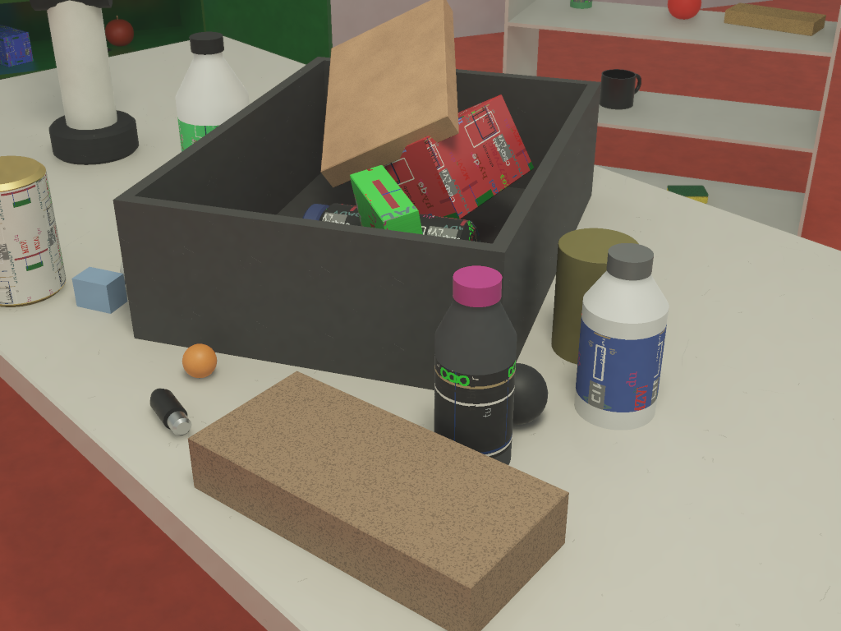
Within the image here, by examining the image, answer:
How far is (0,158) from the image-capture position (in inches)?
35.29

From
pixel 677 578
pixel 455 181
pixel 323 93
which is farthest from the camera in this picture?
pixel 323 93

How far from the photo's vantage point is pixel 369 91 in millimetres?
962

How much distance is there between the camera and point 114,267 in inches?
37.96

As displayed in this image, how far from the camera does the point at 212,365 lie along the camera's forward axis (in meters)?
0.79

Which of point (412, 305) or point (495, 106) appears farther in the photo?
point (495, 106)

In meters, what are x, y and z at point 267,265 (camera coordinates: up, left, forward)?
(0.036, 0.112, 0.781)

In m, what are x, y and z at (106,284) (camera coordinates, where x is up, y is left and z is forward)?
(0.025, 0.258, 0.878)

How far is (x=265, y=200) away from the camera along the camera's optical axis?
1.03 meters

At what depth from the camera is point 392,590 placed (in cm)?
59.7

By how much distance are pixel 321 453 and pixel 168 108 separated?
82.1cm

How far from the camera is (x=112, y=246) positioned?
100.1 cm

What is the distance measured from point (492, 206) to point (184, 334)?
372 mm

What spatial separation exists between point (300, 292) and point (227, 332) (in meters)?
0.08

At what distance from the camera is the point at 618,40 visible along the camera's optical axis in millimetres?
3966

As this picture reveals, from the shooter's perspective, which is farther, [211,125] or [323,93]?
[323,93]

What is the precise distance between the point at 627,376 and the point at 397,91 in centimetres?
35.9
